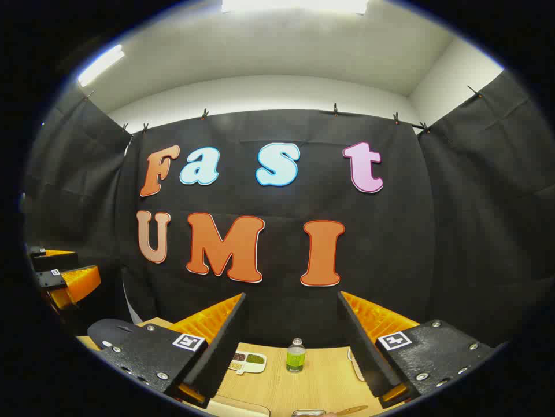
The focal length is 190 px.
| estimated depth of the surface at (188, 236) | 79 centimetres. |
| camera range to the surface at (292, 158) | 87 centimetres. |
| camera distance difference the surface at (228, 86) vs the surface at (243, 238) | 107 centimetres. |
| the surface at (300, 292) depth value | 70 centimetres. |
| estimated 3D distance, the surface at (228, 86) to the surface at (188, 236) | 221 centimetres. |
| depth reading for the surface at (189, 209) | 82 centimetres. |
